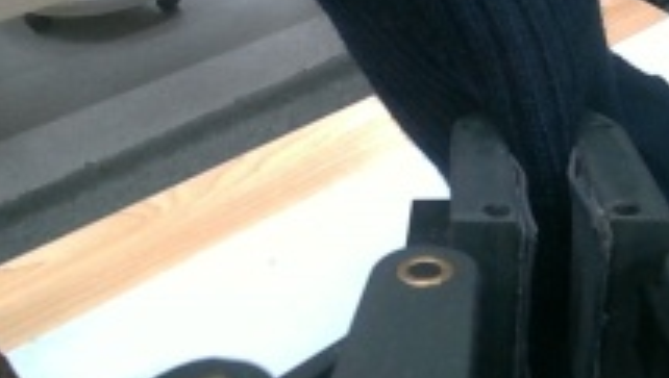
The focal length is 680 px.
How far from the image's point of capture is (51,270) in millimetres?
507

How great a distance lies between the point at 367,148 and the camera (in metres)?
0.55

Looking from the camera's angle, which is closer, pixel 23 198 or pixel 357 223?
pixel 357 223

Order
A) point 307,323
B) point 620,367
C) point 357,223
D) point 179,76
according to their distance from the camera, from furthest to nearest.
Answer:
point 179,76 > point 357,223 > point 307,323 > point 620,367

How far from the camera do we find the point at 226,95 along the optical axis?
1.62m

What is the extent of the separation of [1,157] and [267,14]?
2.325ft

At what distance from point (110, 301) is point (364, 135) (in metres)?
0.22

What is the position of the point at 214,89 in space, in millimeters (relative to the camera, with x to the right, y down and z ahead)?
(-274, -238, 1646)

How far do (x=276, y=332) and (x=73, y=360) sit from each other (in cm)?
11.7

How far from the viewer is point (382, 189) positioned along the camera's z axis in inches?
19.22

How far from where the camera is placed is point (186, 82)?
66.19 inches

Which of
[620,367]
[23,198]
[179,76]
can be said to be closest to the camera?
[620,367]

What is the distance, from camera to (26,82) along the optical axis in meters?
1.77

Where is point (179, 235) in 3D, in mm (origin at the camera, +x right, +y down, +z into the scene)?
(-106, 32, 513)

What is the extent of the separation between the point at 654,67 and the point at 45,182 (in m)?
1.27

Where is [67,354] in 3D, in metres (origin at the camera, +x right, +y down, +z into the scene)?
(-0.152, 0.095, 0.438)

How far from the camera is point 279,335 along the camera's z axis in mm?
419

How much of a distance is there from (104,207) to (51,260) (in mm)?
940

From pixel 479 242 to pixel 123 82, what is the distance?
5.700 ft

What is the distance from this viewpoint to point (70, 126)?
1617 millimetres

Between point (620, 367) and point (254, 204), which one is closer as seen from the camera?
point (620, 367)

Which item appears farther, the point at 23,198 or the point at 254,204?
the point at 23,198

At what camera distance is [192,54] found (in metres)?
1.76
